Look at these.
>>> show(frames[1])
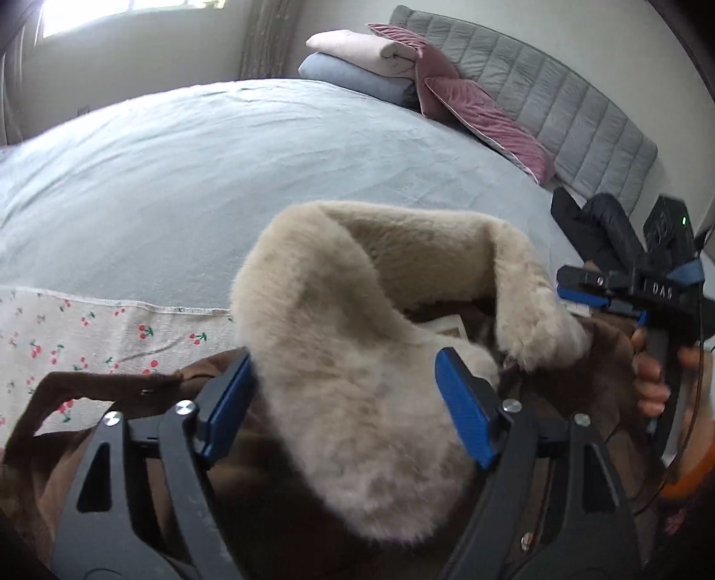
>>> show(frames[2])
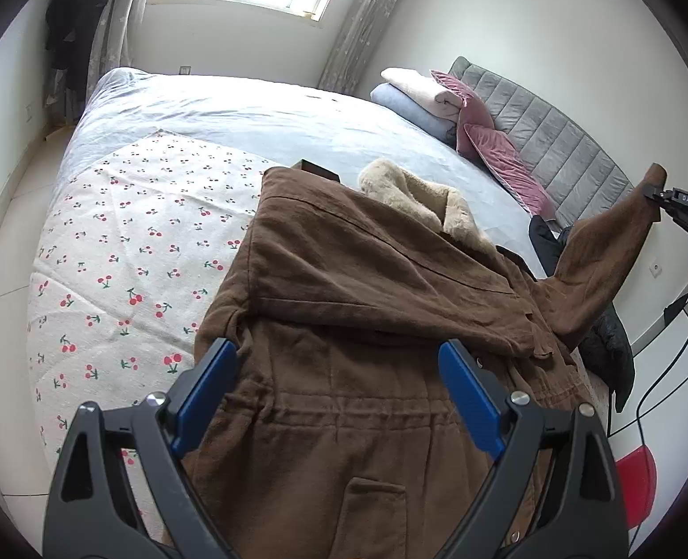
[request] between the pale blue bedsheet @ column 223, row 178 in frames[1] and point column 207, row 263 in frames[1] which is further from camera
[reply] The pale blue bedsheet @ column 223, row 178 in frames[1] sits farther back.
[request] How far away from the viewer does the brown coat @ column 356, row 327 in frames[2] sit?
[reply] Estimated at 217 millimeters.
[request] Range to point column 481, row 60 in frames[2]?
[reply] Somewhere near 1314 millimeters.
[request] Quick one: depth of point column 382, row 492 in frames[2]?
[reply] The depth is 137 millimeters.
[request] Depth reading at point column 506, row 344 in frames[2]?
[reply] 262 millimeters, roughly.
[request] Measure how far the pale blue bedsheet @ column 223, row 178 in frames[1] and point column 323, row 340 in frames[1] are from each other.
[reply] I'd say 285 millimeters.
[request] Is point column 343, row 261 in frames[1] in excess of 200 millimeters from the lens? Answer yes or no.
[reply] no
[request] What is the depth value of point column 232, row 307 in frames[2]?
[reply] It's about 186 millimeters away.
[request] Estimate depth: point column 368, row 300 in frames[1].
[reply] Depth: 124 millimeters.
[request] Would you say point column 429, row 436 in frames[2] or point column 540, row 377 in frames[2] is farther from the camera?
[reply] Point column 540, row 377 in frames[2], I'd say.
